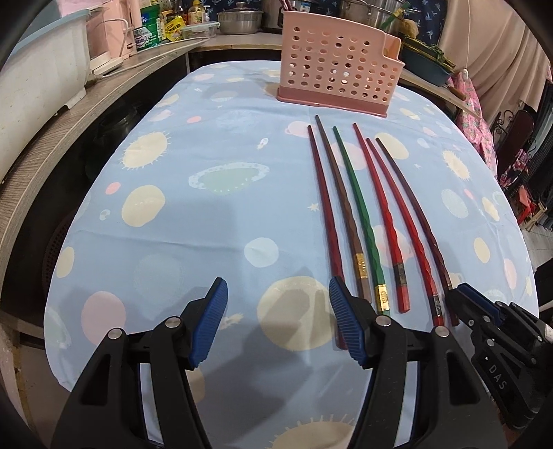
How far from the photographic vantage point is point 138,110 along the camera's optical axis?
0.416 meters

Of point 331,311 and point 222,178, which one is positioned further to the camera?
point 222,178

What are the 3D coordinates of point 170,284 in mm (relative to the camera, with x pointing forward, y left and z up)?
(133, 76, -43)

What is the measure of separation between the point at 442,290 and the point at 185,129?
0.331 meters

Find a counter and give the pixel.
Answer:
[104,93]

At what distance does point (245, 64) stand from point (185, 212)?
0.454 metres

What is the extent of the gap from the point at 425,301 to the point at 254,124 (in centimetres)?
26.0

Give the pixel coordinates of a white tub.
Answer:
[38,78]

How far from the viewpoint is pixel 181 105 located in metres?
0.270

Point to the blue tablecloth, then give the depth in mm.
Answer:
(207,214), 166 mm

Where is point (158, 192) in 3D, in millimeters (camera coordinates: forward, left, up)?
(176, 112, 29)

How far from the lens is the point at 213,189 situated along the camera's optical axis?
7.11 inches

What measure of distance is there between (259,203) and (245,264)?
54mm

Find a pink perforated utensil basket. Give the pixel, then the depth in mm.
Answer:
[336,75], 238 mm

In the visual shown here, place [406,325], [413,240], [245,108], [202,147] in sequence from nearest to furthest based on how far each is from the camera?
1. [406,325]
2. [413,240]
3. [202,147]
4. [245,108]

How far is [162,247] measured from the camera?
5.81 inches

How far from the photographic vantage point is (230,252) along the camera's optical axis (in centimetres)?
15.1

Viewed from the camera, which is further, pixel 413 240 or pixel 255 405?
pixel 413 240

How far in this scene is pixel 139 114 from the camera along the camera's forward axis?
422 mm

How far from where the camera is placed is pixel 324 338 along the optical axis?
0.122 metres

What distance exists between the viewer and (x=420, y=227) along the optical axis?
0.174m
